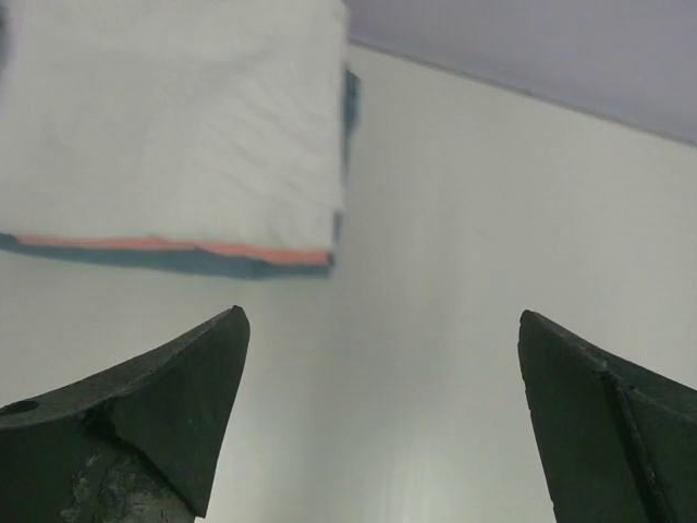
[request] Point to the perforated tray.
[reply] I can't find the perforated tray in this picture.
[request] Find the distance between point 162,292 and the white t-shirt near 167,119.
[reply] 13.6 cm
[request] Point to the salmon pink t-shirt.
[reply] 176,245
